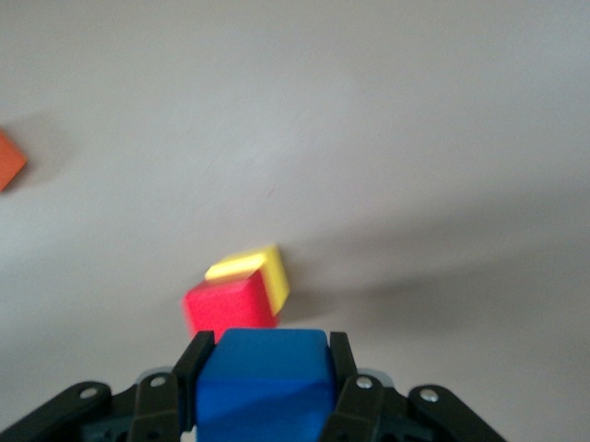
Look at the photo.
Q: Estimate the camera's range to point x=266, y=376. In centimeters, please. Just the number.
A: 12.3
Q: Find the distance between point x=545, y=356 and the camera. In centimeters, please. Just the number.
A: 31.2
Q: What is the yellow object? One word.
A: Block
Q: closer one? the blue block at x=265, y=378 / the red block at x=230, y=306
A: blue block
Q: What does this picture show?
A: A black gripper has a blue block between its jaws, with red and yellow blocks just beyond it and an orange one at the left edge, on a plain grey surface.
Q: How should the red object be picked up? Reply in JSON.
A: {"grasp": "pinch two opposite sides", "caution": "avoid knocking the yellow block right beside it"}
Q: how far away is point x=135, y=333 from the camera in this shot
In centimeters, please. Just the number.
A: 35.9
